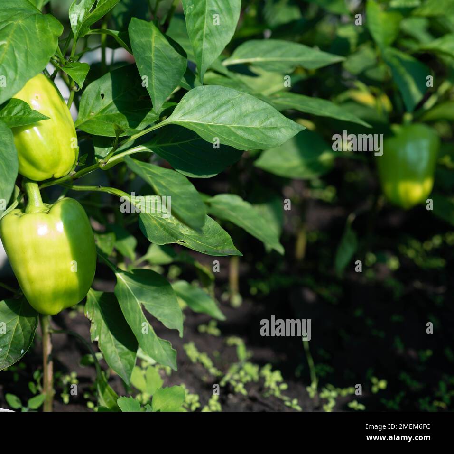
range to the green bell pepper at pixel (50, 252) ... 70.7 cm.
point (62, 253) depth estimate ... 71.1 cm.
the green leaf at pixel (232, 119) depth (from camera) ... 71.2 cm.
